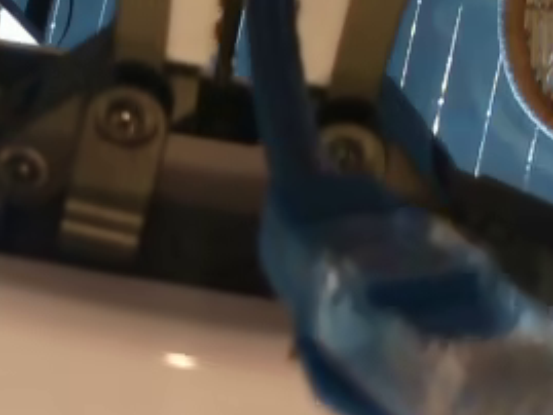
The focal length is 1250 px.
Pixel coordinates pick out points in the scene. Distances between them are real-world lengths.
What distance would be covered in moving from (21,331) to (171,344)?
0.020 metres

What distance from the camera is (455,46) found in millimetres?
2756

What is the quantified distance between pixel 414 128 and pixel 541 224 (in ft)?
0.083

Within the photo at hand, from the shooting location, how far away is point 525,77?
2.161m

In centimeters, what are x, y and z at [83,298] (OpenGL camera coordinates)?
(-2.6, -1.2, -16.4)

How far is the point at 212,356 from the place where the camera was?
163 millimetres

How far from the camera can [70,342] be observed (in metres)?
0.163

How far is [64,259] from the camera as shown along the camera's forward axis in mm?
173

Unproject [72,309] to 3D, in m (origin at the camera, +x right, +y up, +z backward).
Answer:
(-0.027, -0.013, -0.163)

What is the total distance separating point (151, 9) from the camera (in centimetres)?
15.7

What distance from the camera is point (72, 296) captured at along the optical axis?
0.164 meters

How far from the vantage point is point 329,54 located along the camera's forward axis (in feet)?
0.541

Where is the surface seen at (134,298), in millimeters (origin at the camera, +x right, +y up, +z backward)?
(-19, -12, -165)

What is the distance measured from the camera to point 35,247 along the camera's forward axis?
0.176 m
